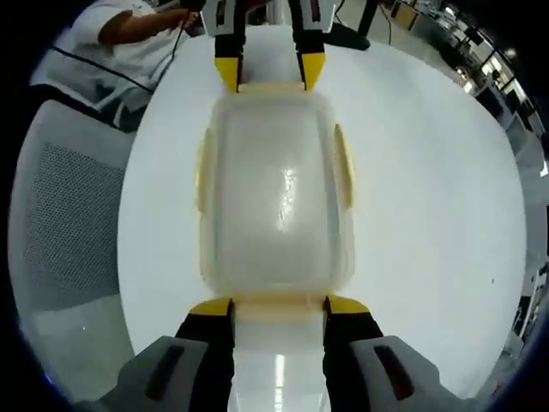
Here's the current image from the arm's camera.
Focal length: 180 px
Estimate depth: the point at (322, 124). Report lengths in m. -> ~0.168m
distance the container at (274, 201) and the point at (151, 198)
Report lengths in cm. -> ~13.2cm
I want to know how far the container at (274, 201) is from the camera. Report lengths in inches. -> ~5.7in
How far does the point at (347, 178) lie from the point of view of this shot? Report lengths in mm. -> ~156mm
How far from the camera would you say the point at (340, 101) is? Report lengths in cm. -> ~17.6cm
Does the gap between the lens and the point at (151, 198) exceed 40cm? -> no
